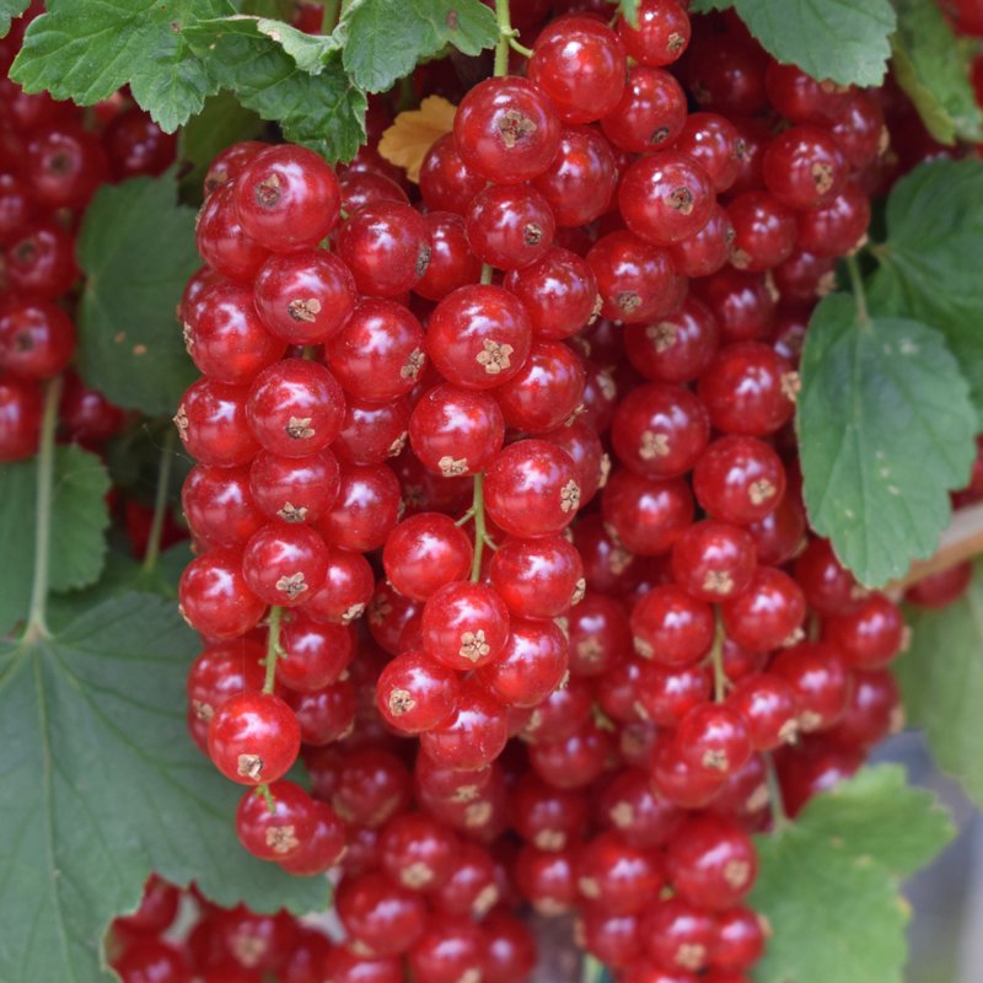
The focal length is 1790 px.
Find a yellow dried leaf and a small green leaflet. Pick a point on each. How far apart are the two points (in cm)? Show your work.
Yellow dried leaf: pixel (417, 134), depth ~ 17.8 cm
Small green leaflet: pixel (880, 436), depth ~ 19.7 cm
Gap in the image plane ~ 5.8 cm
Depth gap = 19.7 - 17.8 = 1.9 cm
Total distance = sqrt(gap in the image plane**2 + depth gap**2) = sqrt(5.8**2 + 1.9**2) = 6.1 cm
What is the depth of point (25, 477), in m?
0.208
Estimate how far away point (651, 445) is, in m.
0.186
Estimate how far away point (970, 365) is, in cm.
20.4
